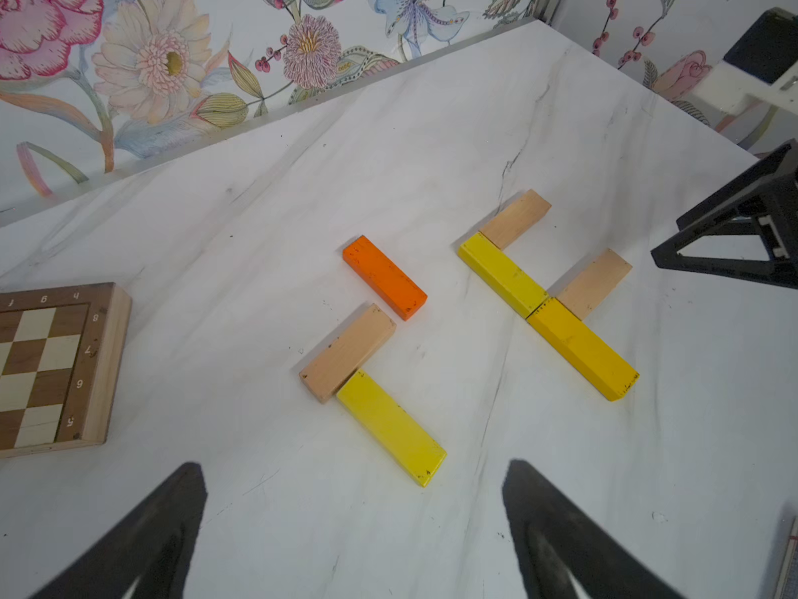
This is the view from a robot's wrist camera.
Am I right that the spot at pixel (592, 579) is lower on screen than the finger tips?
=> Yes.
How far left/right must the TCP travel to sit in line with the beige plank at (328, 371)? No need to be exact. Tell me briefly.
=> Estimate: 0.02 meters left.
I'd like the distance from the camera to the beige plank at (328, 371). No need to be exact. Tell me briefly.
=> The depth is 0.27 meters.
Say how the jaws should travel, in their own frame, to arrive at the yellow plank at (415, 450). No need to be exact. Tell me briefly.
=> Shift 0.04 meters right, 0.12 meters down and 0.11 meters forward.
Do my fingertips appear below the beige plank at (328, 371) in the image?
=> Yes.
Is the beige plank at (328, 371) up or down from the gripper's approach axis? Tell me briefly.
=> It's down.
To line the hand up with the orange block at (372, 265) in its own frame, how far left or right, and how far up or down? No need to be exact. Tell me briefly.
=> Move 0.02 meters right and 0.04 meters down.
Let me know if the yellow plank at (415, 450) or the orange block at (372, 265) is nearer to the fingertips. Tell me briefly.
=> I'd say the yellow plank.
